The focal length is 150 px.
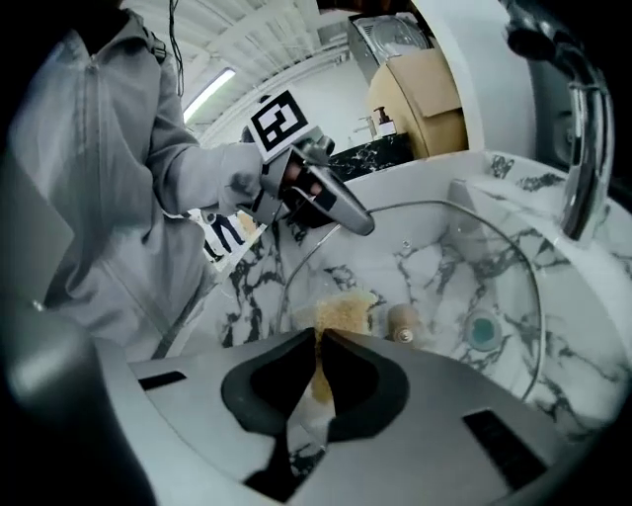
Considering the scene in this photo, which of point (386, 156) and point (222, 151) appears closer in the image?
point (222, 151)

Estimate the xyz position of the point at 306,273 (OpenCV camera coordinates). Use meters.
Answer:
(-0.030, 0.038, 0.329)

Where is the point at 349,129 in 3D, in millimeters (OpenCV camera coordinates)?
(412, -1813, 1735)

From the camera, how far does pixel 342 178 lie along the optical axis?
64.3 centimetres

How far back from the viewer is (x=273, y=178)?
144 millimetres

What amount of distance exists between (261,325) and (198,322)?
0.256 ft

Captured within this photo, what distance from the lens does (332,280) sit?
319mm

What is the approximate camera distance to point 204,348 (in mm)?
97

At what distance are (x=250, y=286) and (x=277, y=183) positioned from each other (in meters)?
0.123

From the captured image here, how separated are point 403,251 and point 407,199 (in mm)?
117

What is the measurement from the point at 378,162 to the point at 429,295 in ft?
2.019

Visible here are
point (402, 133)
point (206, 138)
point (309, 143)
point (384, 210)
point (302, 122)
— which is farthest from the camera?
point (206, 138)

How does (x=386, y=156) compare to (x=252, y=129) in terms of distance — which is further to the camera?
(x=386, y=156)

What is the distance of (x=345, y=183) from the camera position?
0.242 m

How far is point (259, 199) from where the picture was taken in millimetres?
188

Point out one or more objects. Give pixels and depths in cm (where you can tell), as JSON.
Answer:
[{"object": "yellow sponge", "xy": [340, 317], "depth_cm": 12.1}, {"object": "drain", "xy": [481, 332]}, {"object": "lid", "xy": [445, 262], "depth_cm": 23.5}, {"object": "brownish knob", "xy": [401, 321]}]

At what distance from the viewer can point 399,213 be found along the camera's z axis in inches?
10.02

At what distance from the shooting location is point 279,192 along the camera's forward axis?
0.158 m
